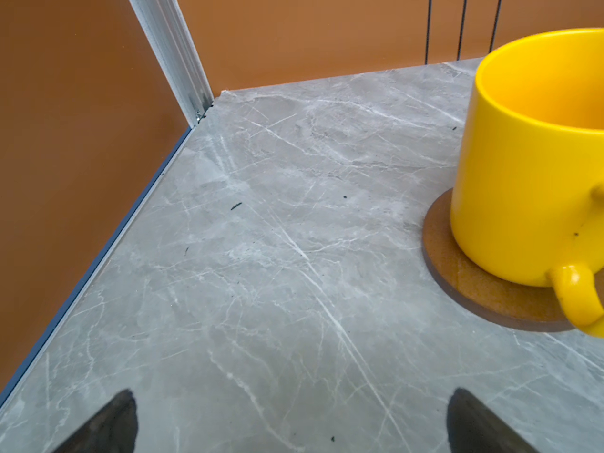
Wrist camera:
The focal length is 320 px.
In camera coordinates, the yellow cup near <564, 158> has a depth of 4.8 inches.
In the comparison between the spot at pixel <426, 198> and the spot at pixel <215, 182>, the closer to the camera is the spot at pixel <426, 198>.
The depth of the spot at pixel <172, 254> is 10.9 inches.
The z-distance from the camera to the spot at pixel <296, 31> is 16.9 inches.
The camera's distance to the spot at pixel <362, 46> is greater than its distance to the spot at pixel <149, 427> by 9.4 inches.
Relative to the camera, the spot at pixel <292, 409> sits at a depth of 7.0 inches.
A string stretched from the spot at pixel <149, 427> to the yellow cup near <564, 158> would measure 9.4 inches.
